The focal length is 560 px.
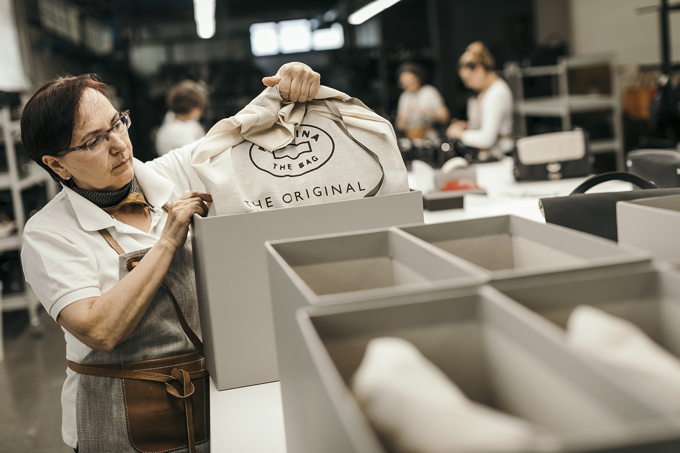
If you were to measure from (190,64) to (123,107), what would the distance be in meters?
1.47

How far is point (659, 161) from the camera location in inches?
70.9

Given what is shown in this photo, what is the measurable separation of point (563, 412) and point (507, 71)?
22.7 ft

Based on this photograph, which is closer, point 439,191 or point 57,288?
point 57,288

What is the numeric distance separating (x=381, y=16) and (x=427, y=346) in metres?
9.23

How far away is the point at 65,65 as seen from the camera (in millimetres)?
7500

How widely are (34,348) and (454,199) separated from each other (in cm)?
281

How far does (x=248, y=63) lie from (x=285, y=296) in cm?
877

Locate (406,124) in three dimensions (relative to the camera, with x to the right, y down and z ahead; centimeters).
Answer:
(69, -106, 579)

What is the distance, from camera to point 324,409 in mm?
461

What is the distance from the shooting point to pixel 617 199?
111cm

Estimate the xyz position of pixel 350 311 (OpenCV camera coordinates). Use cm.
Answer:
(1, 7, 49)

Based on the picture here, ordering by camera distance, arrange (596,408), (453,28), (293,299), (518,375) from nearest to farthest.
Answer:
(596,408) → (518,375) → (293,299) → (453,28)

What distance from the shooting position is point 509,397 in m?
0.48

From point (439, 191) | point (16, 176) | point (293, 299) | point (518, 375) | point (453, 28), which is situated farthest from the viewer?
point (453, 28)

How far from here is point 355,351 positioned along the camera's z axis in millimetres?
500

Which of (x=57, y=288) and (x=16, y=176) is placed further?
(x=16, y=176)

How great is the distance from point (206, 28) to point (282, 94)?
8.12m

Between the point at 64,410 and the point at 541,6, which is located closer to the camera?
the point at 64,410

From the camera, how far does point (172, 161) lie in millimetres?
1431

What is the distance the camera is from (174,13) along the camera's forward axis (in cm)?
902

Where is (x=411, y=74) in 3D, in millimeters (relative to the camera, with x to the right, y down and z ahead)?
(788, -1672, 6137)

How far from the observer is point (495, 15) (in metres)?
8.45
